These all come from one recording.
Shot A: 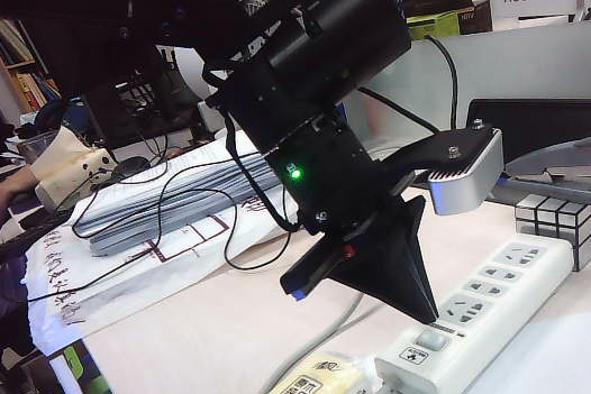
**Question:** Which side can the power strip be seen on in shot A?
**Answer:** right

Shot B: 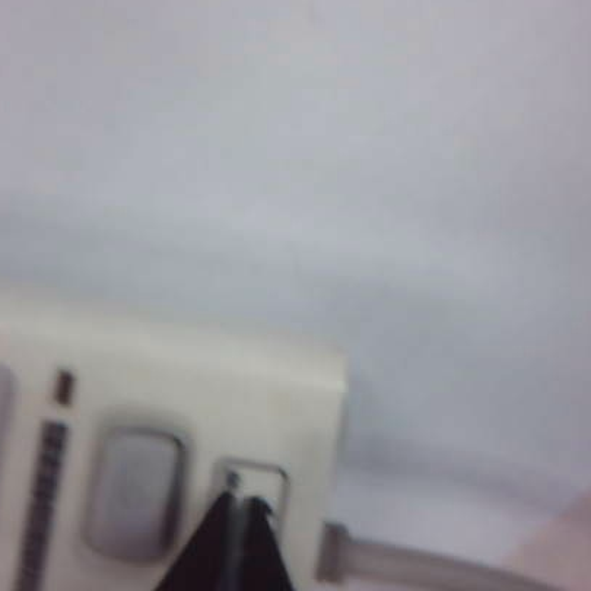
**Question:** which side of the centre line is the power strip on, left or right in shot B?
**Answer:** left

